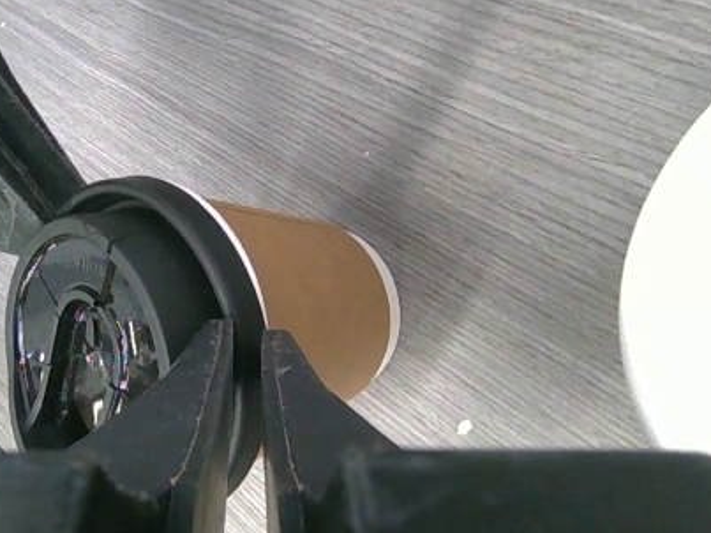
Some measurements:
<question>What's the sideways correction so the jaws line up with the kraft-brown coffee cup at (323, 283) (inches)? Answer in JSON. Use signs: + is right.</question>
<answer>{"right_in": 0.8}</answer>
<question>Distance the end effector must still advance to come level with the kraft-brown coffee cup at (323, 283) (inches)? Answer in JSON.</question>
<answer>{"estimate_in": 1.4}</answer>
